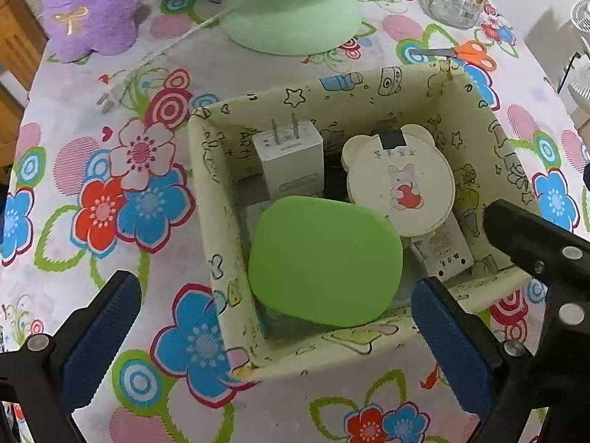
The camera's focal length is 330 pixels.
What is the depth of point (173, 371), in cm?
20.8
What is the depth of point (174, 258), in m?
0.246
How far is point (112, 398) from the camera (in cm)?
19.6
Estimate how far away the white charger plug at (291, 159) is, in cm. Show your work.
Physical span ≈ 3.9 cm
Endpoints: (263, 168), (323, 150)
Span in pixels = √((323 − 263)² + (168 − 150)²) = 63 px
Depth = focal length × physical span ÷ span in pixels = 330 × 3.9 ÷ 63 = 20.4 cm
